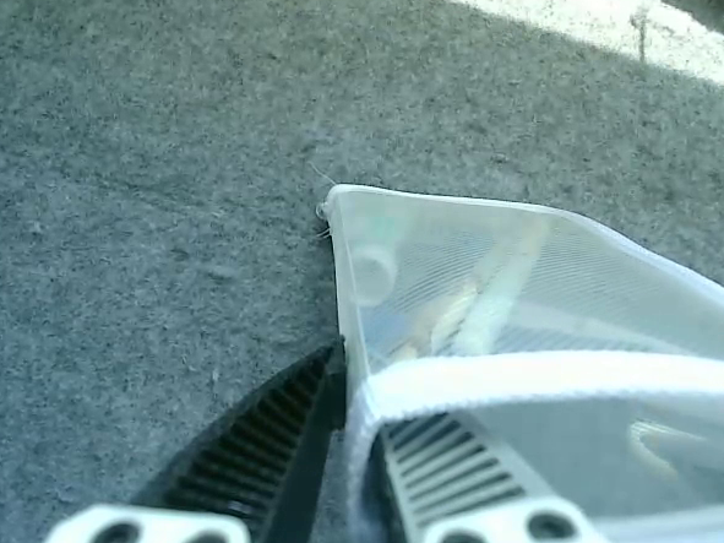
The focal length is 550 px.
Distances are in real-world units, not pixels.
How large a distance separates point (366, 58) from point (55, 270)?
0.20 metres

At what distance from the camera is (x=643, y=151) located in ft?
1.01

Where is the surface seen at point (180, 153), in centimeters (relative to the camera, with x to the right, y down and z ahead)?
(-9.6, -6.2, 29.5)

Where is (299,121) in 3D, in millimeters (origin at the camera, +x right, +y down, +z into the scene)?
(-34, -81, 301)

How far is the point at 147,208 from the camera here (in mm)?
290

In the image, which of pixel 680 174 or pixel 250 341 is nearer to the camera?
pixel 250 341

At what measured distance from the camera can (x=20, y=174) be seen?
0.952ft

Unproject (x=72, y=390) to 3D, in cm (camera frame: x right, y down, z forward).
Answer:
(-14.2, 5.8, 27.2)

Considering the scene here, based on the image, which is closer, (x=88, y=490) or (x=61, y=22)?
(x=88, y=490)

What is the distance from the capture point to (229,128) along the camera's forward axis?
299mm

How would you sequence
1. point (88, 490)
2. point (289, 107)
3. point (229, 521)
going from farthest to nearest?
point (289, 107) > point (88, 490) > point (229, 521)

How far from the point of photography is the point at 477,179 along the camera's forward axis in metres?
0.30

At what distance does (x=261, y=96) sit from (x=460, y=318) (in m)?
0.16

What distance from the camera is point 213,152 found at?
0.30m

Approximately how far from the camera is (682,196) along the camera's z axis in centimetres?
30.3

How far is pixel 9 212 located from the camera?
28.6 cm

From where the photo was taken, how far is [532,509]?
0.08 m

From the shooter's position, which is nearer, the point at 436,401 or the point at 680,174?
the point at 436,401

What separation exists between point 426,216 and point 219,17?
162 millimetres

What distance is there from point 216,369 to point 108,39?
0.19m

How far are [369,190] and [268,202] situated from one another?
2.11 inches

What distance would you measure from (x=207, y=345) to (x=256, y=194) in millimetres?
82

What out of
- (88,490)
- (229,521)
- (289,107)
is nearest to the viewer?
(229,521)
